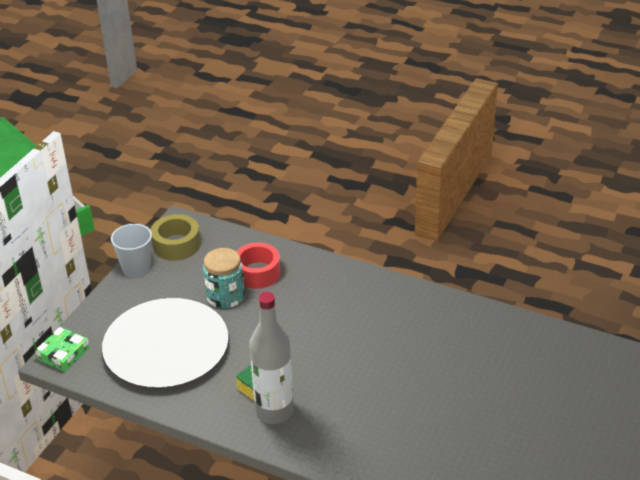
Q1. how wide the roll of tape at pixel 178,245 is?
A: 0.11 m
B: 0.04 m
C: 0.02 m
D: 0.06 m
A1. A

Q2. how wide the plate at pixel 165,342 is?
A: 0.26 m
B: 0.16 m
A2. A

Q3. how wide the bottle at pixel 271,365 is?
A: 0.07 m
B: 0.05 m
A3. A

Q4. how wide the box at pixel 62,349 is?
A: 0.08 m
B: 0.03 m
C: 0.14 m
D: 0.05 m
A4. A

